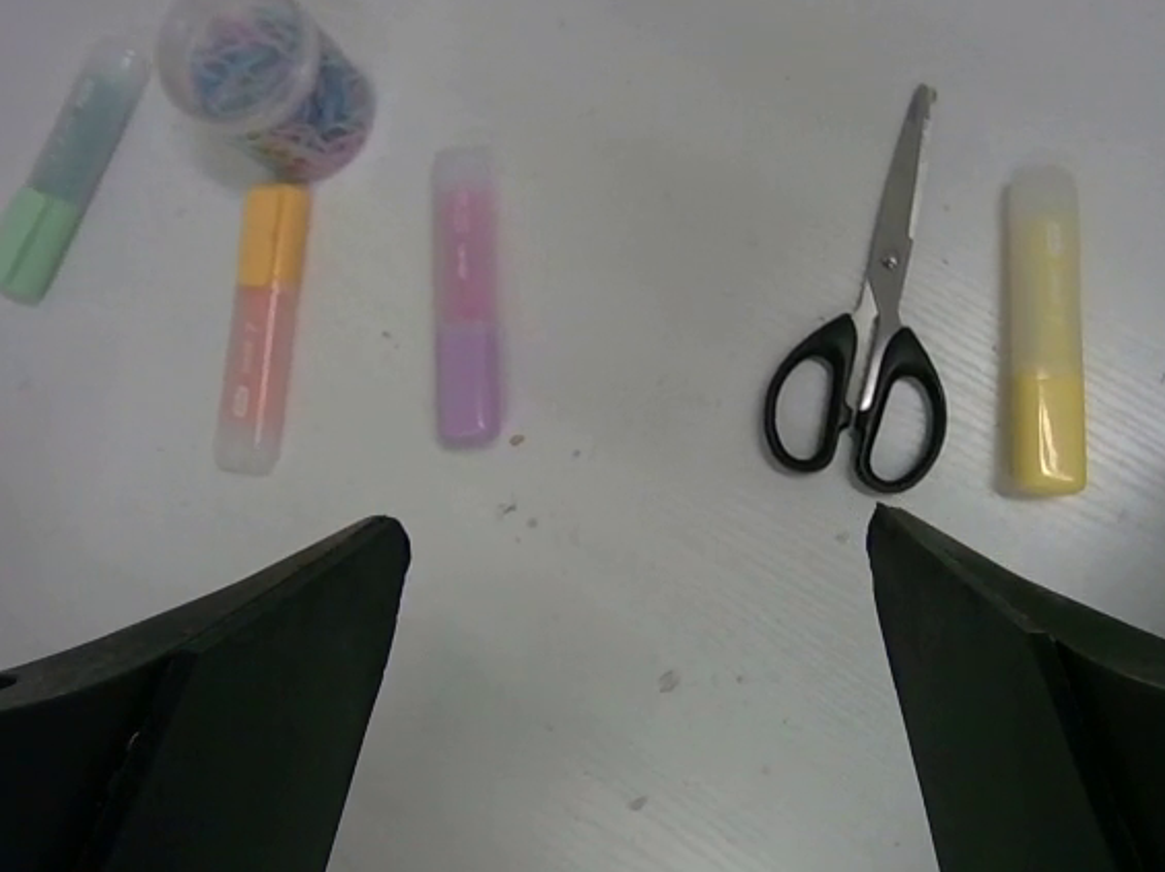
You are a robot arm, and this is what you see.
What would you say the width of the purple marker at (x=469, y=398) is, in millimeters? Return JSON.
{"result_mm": 23}
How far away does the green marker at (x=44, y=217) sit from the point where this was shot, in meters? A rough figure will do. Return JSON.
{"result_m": 0.34}
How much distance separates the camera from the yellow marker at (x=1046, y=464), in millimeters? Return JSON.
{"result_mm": 278}
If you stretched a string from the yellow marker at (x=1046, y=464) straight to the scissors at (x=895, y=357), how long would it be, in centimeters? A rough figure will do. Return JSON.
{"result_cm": 6}
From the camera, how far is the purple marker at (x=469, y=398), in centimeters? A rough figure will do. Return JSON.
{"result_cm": 31}
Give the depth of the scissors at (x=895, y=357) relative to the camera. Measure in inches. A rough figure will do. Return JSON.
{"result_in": 12}
